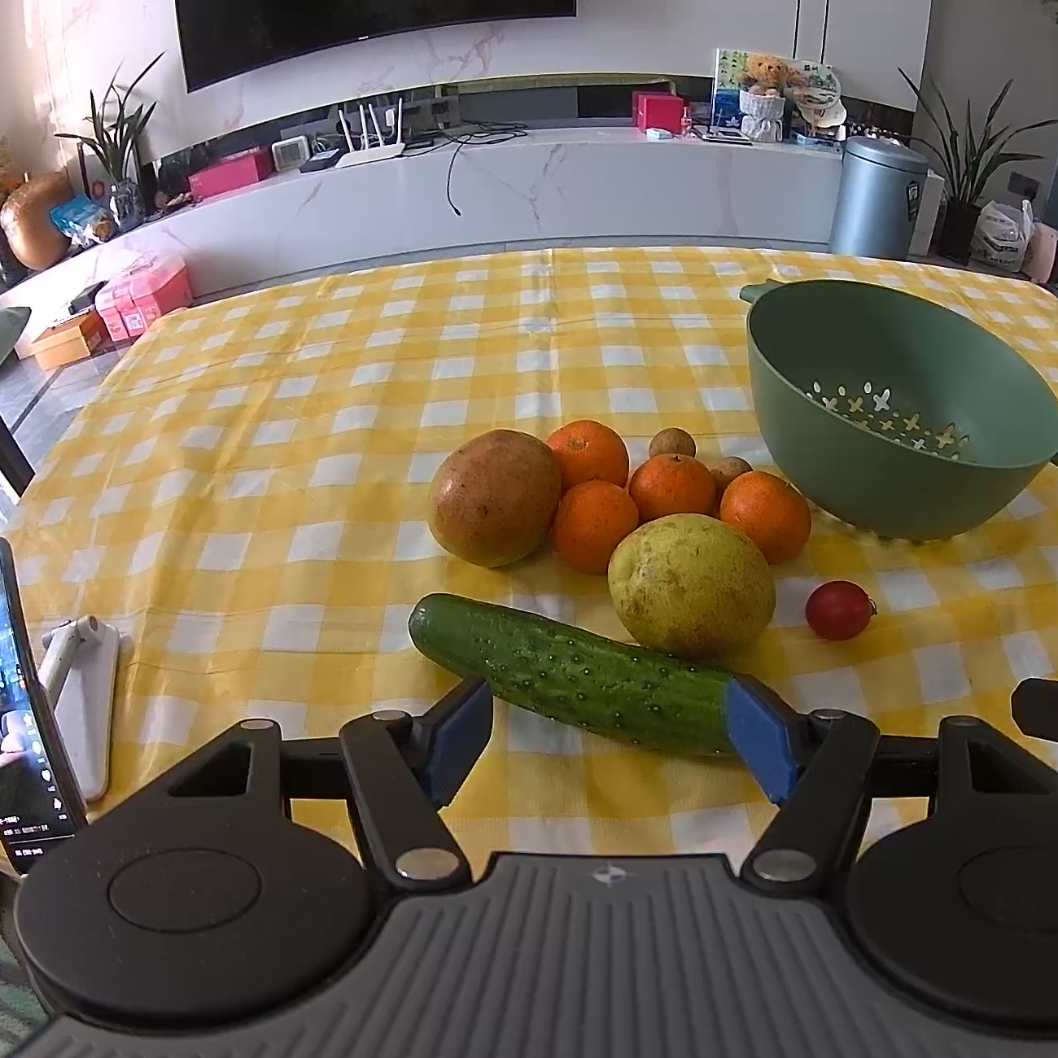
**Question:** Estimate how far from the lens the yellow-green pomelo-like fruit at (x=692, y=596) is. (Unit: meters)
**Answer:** 0.222 meters

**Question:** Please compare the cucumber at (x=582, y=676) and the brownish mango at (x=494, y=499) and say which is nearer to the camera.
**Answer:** the cucumber

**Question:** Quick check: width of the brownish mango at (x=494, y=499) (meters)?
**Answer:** 0.058 meters

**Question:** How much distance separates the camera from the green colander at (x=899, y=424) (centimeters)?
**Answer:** 38.6 centimeters

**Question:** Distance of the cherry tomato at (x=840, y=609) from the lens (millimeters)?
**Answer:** 261 millimeters

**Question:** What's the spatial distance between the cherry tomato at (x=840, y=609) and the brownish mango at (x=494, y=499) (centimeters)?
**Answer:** 16.3 centimeters

